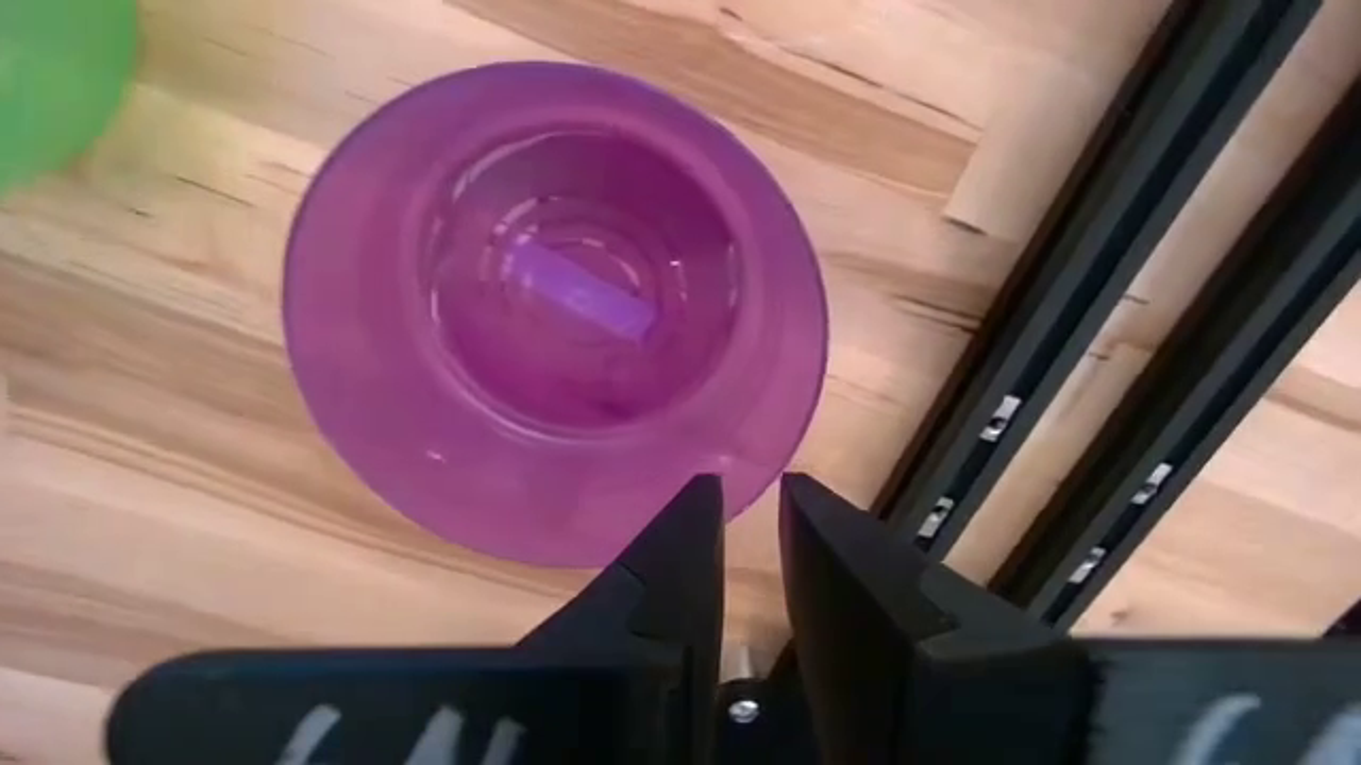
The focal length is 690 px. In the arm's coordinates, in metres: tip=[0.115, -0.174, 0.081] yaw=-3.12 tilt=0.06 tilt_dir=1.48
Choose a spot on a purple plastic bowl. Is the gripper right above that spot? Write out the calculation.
Purple plastic bowl: pixel (556, 304)
Spot straight below the gripper: (732, 305)
Gap right in the picture ≈ -0.051 m
Gap up in the picture ≈ 0.001 m
Picture right, in the arm's axes = (cos(yaw), sin(yaw)) = (cos(-3.12), sin(-3.12)) = (-1.000, -0.022)
Picture up, in the arm's axes = (-sin(yaw), cos(yaw)) = (0.022, -1.000)
Move = gap right × picture right + gap up × picture up = -0.051 × (-1.000, -0.022) + 0.001 × (0.022, -1.000) = (0.051, 0.000) m
Goal = tip + move = (0.115, -0.174) + (0.051, 0.000) = (0.166, -0.174) m
Distance to move = √(0.051² + 0.000²) = 0.051 m
Lined up (within 0.02 m)? 0.051 ≥ 0.02, so no
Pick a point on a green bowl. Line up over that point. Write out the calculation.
Green bowl: pixel (69, 39)
Spot straight below the gripper: (732, 305)
Gap right in the picture ≈ -0.163 m
Gap up in the picture ≈ 0.070 m
Picture right, in the arm's axes = (cos(yaw), sin(yaw)) = (cos(-3.12), sin(-3.12)) = (-1.000, -0.022)
Picture up, in the arm's axes = (-sin(yaw), cos(yaw)) = (0.022, -1.000)
Move = gap right × picture right + gap up × picture up = -0.163 × (-1.000, -0.022) + 0.070 × (0.022, -1.000) = (0.165, -0.066) m
Goal = tip + move = (0.115, -0.174) + (0.165, -0.066) = (0.280, -0.240) m
Distance to move = √(0.165² + (-0.066)²) = 0.178 m
Lined up to begin with (within 0.02 m)? 0.178 ≥ 0.02, so no
